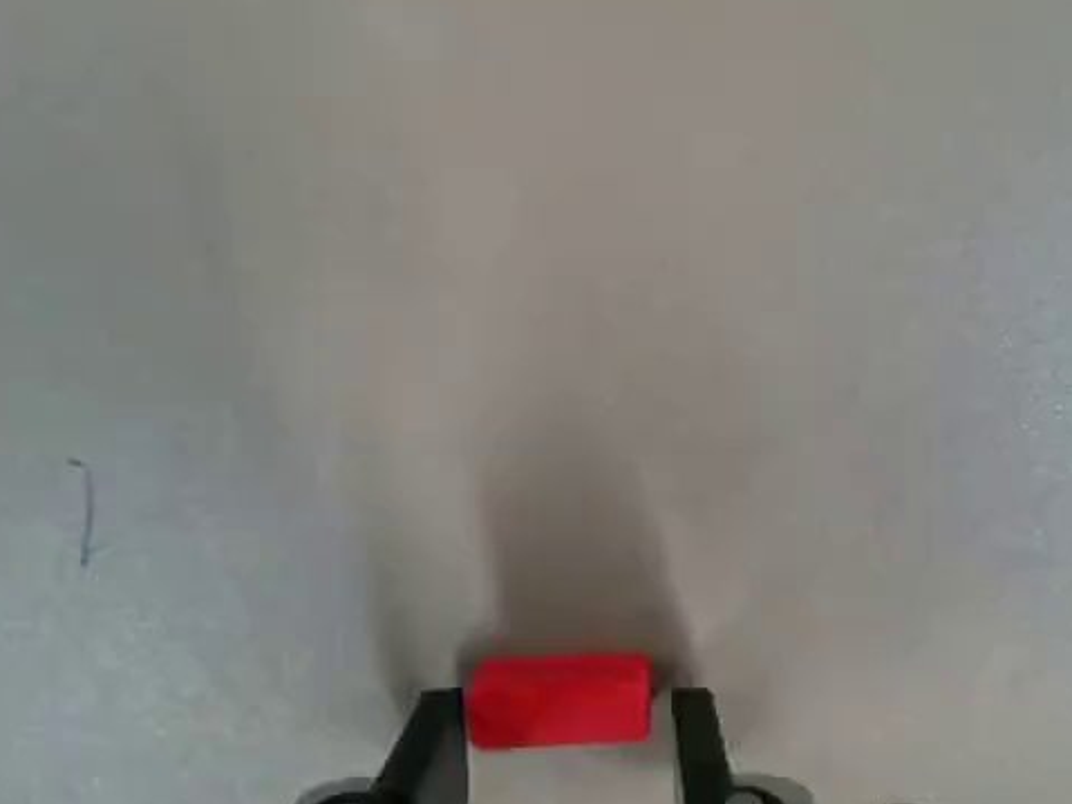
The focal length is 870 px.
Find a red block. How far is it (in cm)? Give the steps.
Pixel: (569, 699)
Endpoints: (557, 657), (562, 745)
Size in the image = sqrt((562 - 557)^2 + (745 - 657)^2) = 88 px
True size: about 1.5 cm
Distance = focal length * true size / size in the image = 870 * 1.5 / 88 = 14.8 cm
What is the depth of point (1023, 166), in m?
0.14
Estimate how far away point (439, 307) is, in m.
0.15
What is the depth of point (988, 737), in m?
0.16
